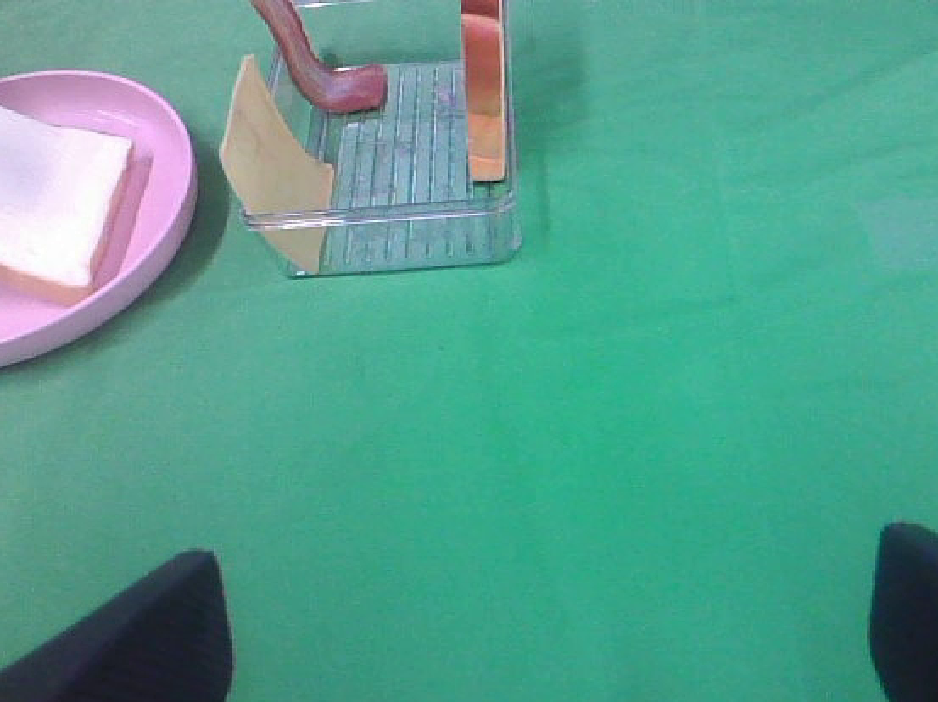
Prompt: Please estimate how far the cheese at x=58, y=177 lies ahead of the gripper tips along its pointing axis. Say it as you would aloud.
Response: fourteen inches

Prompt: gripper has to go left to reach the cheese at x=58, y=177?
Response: yes

